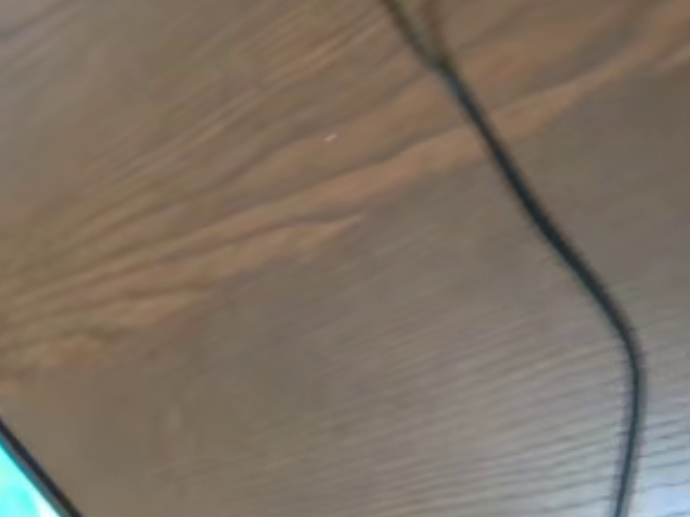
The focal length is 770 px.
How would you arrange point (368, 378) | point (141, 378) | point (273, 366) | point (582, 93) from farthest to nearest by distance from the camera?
point (141, 378)
point (273, 366)
point (368, 378)
point (582, 93)

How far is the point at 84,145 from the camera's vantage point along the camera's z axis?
1.529 feet

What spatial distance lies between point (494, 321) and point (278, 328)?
4.52 inches

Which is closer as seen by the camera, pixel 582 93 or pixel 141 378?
pixel 582 93

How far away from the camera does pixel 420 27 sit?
34.8 centimetres

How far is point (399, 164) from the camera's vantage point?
0.358m

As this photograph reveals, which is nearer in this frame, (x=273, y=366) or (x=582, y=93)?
(x=582, y=93)

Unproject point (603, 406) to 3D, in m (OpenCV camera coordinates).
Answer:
(0.103, 0.059, 0.320)

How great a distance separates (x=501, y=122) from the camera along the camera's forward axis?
0.332 meters

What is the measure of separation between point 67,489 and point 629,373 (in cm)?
35.2

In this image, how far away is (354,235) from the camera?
1.222 feet

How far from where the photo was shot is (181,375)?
43.5 cm

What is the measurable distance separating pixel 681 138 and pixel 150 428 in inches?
12.54

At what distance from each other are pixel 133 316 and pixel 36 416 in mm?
116

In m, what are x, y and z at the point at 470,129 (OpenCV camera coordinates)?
(0.055, -0.057, 0.339)

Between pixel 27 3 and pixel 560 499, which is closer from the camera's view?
pixel 560 499

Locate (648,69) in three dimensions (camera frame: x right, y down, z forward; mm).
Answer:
(118, -74, 301)

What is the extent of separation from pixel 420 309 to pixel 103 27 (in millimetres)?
263

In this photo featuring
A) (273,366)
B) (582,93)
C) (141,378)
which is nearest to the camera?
(582,93)

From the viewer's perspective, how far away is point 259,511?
1.352 feet

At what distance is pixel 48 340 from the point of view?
492 mm

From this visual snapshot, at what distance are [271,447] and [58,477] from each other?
175mm

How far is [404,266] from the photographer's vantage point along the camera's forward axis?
0.360m
